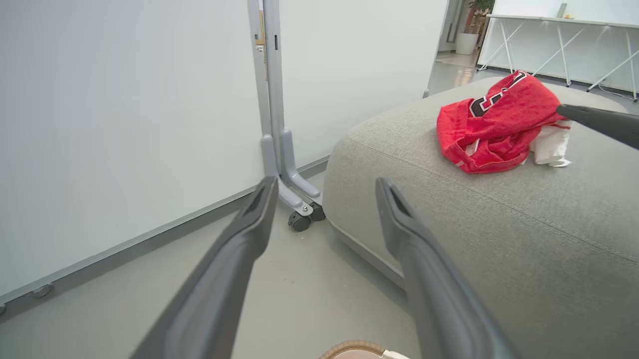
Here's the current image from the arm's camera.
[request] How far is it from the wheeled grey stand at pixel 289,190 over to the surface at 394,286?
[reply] 15.4 inches.
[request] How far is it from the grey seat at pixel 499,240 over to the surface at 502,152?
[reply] 5.2 inches.
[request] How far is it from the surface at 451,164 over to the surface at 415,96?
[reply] 39.4 inches.
